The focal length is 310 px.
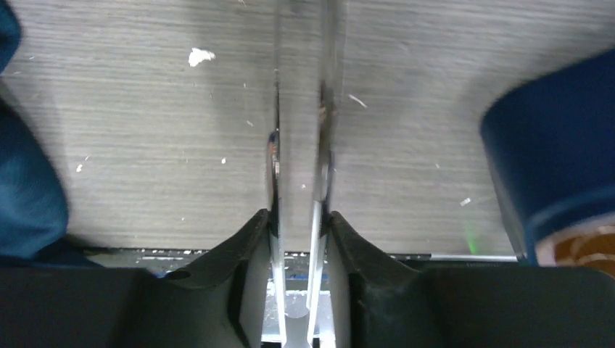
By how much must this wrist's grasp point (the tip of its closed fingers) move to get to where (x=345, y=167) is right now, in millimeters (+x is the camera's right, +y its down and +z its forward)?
(26, -24, 25)

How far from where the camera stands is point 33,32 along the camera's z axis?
10.5cm

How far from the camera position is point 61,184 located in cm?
17.9

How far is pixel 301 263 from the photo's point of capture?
30.2 cm

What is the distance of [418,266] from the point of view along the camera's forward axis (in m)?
0.305

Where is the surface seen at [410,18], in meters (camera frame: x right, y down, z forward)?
(0.036, -0.053, 0.104)

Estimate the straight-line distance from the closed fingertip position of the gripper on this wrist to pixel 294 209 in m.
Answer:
0.064

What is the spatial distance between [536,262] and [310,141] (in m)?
0.106

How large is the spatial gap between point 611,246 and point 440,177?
91 mm

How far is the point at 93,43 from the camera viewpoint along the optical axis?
0.109 m

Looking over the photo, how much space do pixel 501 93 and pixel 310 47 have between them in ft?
0.280

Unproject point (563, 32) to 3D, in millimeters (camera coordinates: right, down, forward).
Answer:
(92, -52, 110)

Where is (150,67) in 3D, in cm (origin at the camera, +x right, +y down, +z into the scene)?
(-5.8, -4.2, 11.7)

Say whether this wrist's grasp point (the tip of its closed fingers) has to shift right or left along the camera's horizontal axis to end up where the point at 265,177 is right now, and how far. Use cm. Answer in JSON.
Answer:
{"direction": "left", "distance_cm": 1.9}

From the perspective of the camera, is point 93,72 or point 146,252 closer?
point 93,72

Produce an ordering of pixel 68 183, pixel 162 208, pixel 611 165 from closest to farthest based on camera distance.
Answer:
pixel 611 165 < pixel 68 183 < pixel 162 208

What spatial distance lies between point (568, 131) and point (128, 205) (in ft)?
0.760

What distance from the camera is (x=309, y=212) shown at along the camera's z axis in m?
0.217

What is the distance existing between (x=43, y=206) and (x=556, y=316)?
0.223 meters

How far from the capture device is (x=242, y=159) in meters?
0.166

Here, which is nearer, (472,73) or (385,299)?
(385,299)

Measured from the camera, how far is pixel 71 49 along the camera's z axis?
11.0 centimetres

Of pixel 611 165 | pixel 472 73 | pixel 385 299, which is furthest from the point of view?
pixel 472 73

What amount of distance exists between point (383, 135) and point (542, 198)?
69 mm

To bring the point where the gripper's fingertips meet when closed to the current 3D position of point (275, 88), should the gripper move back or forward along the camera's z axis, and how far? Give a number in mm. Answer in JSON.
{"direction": "back", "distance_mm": 22}

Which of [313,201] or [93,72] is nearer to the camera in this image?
[93,72]

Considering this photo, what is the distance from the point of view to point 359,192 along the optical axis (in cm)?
19.6
